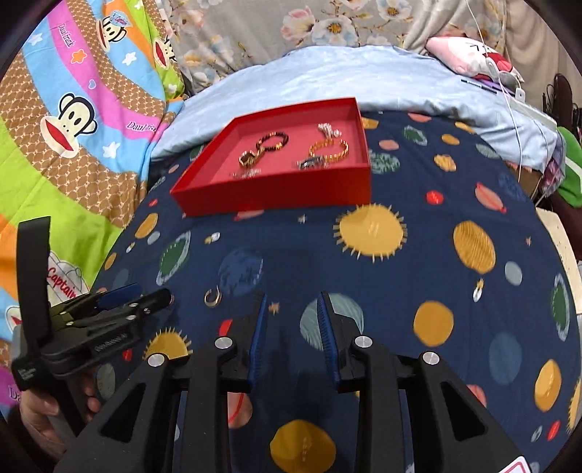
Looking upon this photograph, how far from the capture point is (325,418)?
12.0 centimetres

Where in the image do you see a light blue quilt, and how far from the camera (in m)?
(363,76), 0.489 m

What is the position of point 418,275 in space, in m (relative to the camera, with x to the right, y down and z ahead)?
(0.106, 0.025, 0.166)

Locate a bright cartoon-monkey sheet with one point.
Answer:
(73, 120)

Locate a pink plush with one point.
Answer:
(469, 54)

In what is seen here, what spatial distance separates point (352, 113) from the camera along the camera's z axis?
34.9 centimetres

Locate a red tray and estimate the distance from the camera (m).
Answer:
(269, 196), 0.237 m

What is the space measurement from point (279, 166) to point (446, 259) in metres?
0.248

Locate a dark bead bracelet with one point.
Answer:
(273, 140)

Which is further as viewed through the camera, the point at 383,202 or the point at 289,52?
the point at 289,52

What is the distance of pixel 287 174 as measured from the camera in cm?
20.9

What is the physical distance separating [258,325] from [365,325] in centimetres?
9.6

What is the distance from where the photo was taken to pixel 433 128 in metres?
0.300

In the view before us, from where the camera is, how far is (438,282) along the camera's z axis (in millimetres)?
157

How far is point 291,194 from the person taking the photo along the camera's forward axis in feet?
0.753

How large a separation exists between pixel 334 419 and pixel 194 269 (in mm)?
200

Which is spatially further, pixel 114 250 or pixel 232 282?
pixel 114 250

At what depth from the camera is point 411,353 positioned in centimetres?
13.2

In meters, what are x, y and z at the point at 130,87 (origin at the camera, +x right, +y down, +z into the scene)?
(-0.585, -0.569, 0.502)

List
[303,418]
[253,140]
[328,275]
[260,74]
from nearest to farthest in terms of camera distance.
[303,418], [328,275], [253,140], [260,74]

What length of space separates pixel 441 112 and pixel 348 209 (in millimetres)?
344

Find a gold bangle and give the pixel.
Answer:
(329, 149)

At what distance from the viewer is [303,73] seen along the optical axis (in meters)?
0.614
